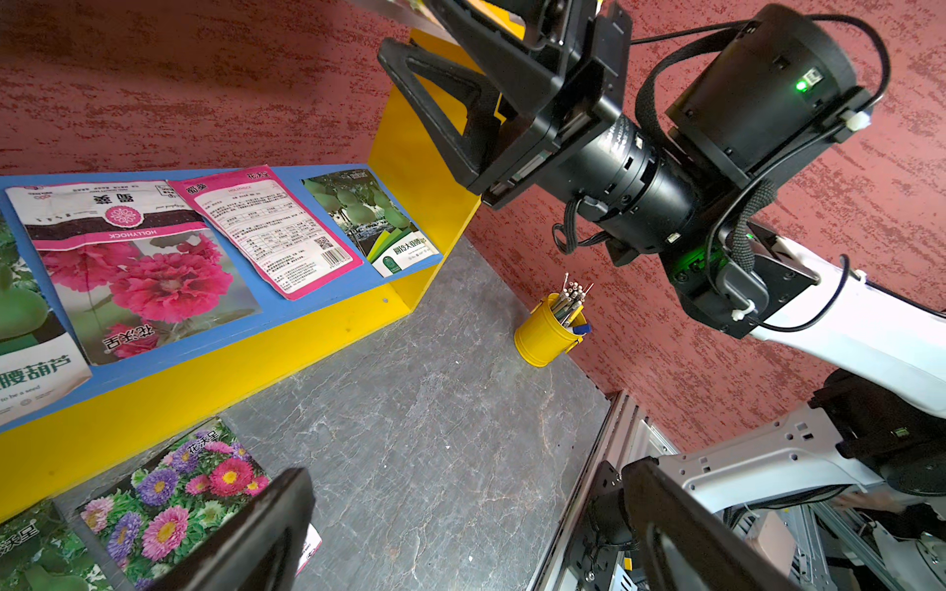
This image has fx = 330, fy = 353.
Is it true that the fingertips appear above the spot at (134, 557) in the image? yes
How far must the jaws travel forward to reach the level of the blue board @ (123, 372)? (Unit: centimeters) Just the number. 12.3
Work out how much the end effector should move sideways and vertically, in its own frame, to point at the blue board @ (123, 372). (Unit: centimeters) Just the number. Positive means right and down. -24.3, 6.4
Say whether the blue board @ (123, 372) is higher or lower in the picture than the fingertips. higher
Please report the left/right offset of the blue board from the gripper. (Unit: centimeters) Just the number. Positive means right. -24.3
